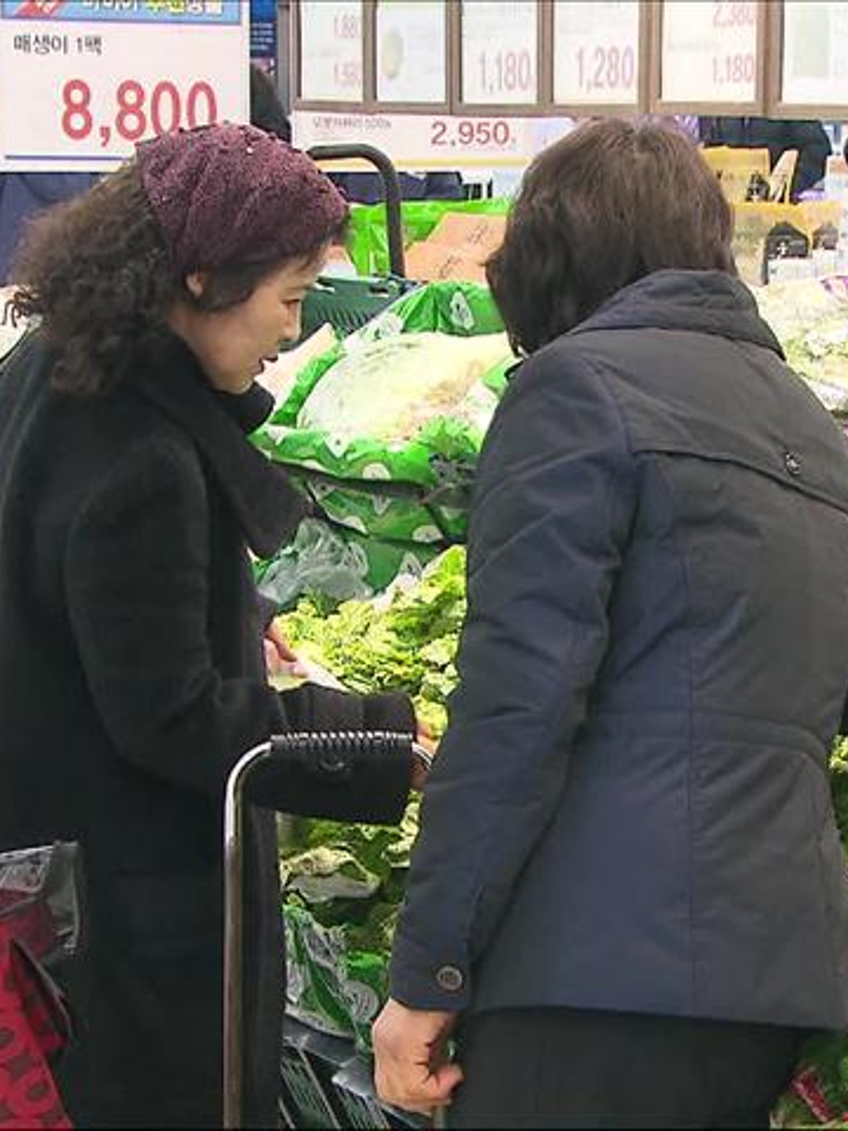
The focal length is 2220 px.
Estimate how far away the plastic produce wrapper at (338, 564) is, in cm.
458.2
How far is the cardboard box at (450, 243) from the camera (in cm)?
673.8
